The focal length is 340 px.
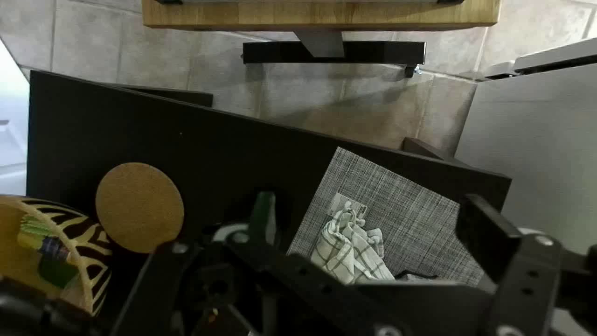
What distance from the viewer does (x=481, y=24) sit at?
21.50 inches

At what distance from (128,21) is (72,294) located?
110.2cm

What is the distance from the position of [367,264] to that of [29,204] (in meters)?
0.554

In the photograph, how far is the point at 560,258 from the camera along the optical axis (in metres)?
0.109

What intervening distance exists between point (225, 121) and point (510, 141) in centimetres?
71.7

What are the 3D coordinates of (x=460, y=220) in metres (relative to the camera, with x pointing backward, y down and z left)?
(-0.160, 0.024, -0.075)

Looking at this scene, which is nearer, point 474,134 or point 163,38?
point 474,134

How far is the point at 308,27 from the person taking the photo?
598mm

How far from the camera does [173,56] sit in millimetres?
1340

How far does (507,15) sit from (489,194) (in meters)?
0.893

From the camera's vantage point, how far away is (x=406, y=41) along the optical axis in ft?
3.976

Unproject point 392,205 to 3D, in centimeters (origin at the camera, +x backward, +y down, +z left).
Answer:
(-59.7, 6.3, -15.9)

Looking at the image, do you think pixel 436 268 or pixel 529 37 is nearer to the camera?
pixel 436 268

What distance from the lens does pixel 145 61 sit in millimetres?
1361

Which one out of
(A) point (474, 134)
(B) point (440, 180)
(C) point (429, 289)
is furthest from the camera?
(A) point (474, 134)

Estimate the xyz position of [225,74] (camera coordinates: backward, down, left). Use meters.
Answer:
(-1.323, -0.365, 0.291)

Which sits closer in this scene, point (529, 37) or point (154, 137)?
point (154, 137)

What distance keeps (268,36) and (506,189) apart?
994mm

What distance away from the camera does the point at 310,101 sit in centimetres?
129.7

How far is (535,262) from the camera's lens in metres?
0.098

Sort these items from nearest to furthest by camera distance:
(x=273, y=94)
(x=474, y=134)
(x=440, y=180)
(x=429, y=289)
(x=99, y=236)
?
(x=429, y=289) < (x=440, y=180) < (x=99, y=236) < (x=474, y=134) < (x=273, y=94)

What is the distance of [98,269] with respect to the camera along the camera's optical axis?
22.44 inches

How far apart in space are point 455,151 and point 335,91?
494 mm
